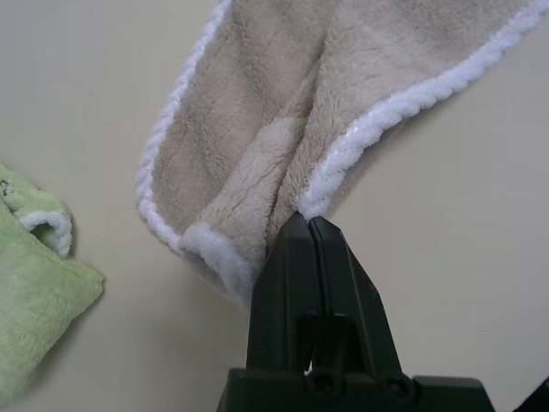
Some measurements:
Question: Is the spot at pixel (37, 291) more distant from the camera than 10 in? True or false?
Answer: false

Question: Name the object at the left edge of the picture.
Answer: A folded light green cloth.

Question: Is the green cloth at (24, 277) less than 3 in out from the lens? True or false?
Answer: false

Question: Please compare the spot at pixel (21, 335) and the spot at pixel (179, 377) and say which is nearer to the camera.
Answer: spot at pixel (21, 335)

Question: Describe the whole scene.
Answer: A black gripper reaches up from the bottom of the view, its tips at the white edge of a fuzzy beige cloth. A folded light green cloth, also with white trim, lies to the left. Both rest on a plain, pale surface.

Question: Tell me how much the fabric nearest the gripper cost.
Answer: The photo can't show its price.

